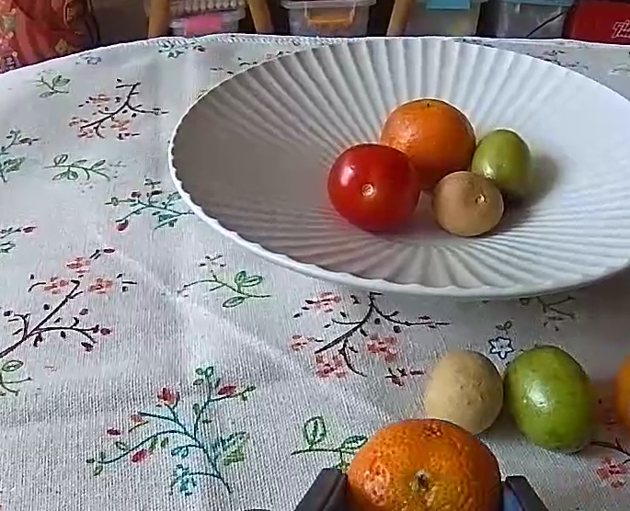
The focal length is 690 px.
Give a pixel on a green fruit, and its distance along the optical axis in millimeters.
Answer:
[547, 397], 187 millimeters

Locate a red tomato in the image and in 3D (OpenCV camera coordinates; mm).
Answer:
[372, 187], at (22, -26, 260)

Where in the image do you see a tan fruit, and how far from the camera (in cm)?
(463,390), 19.3 cm

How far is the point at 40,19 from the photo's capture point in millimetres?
1120

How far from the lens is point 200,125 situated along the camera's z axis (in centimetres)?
28.8

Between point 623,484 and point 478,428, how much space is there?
49 millimetres

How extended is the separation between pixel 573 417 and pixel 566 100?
7.44 inches

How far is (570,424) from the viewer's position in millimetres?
183

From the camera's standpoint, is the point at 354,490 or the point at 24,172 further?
the point at 24,172

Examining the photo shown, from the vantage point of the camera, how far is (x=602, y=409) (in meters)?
0.206

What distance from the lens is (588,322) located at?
239mm

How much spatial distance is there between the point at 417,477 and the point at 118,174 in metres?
0.239

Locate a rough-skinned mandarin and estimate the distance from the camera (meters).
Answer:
(423, 495), 0.134 meters

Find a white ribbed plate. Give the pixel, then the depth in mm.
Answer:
(279,126), 313 mm

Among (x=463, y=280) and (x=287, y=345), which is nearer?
(x=463, y=280)

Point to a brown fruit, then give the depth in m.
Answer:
(467, 204), 0.262 m

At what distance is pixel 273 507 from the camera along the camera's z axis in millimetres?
185

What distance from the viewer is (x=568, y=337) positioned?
23.3 cm

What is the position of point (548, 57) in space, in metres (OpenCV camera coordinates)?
(0.162, -0.146, 0.458)

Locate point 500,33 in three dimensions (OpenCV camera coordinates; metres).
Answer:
(0.361, -0.457, 1.305)

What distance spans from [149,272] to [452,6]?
1.143 meters

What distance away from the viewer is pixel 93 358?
232mm
